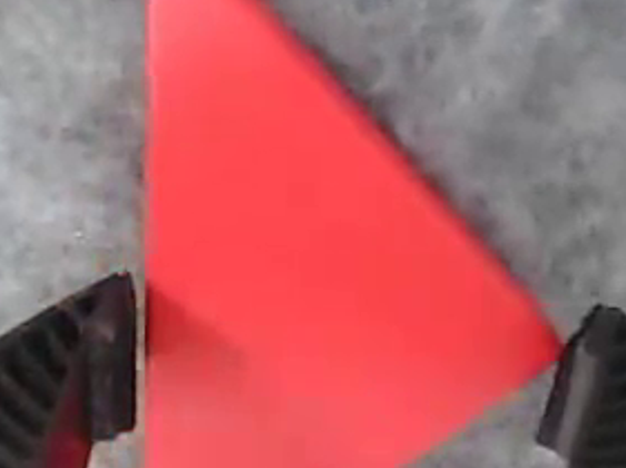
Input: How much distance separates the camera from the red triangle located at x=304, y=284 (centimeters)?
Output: 12 cm or so.
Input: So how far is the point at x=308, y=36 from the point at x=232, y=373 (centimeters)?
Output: Roughly 4 cm in a straight line.
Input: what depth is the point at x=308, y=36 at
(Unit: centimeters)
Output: The point at x=308, y=36 sits about 12 cm away.
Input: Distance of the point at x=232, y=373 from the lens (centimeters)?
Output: Roughly 12 cm.
